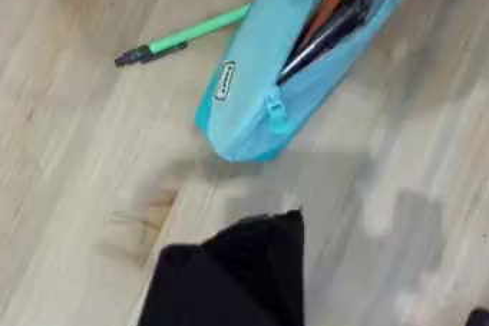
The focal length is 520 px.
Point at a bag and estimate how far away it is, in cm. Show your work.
Position in the image: (276, 78)
Edges: (253, 2), (345, 71)
Apparent size = sqrt((345 - 253)^2 + (71 - 2)^2) = 115 px
Real size: about 9.5 cm
Depth = focal length * real size / apparent size = 520 * 9.5 / 115 = 43.0 cm
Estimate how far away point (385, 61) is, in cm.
48.5
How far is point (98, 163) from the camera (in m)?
0.463
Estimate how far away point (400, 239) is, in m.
0.480
